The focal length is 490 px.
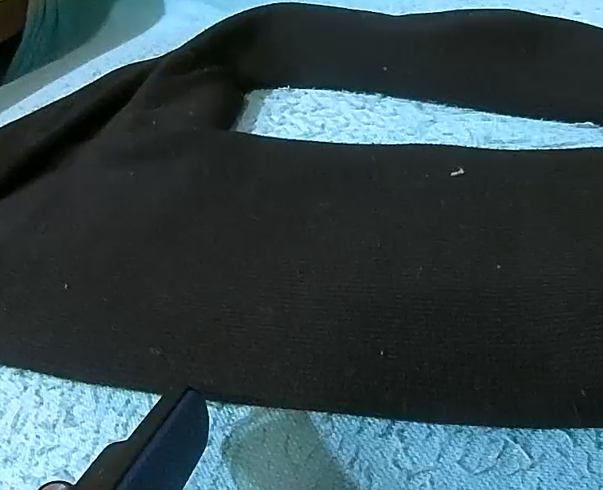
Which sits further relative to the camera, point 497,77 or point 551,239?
point 497,77

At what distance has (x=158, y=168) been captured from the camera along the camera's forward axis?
0.656 ft

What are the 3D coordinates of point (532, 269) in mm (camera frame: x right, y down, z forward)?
(63, 7, 125)

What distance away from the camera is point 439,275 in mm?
131

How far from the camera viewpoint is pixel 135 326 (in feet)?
0.48

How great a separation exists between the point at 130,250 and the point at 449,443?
0.12 metres

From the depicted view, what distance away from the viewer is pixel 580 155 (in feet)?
0.51

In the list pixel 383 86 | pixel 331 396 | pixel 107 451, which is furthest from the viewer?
pixel 383 86

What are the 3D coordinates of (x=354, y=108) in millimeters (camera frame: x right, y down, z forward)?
(25, -68, 240)

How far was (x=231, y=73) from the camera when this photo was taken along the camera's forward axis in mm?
262

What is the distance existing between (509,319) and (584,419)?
0.107ft

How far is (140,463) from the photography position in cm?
8.4

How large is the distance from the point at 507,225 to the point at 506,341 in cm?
4.1

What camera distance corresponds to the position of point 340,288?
136mm

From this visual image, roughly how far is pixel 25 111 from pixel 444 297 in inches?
18.64

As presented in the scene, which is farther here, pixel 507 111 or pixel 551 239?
pixel 507 111

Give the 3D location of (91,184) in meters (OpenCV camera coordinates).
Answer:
(-0.095, -0.026, 0.206)

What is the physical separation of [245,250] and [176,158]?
7.0cm

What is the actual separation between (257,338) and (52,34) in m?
0.75

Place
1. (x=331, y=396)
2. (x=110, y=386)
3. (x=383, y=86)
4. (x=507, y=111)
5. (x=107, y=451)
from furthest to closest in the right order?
(x=383, y=86) → (x=507, y=111) → (x=110, y=386) → (x=331, y=396) → (x=107, y=451)

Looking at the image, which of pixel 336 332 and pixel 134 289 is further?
pixel 134 289

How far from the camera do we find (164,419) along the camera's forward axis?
0.10 metres

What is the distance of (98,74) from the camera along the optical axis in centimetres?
44.9
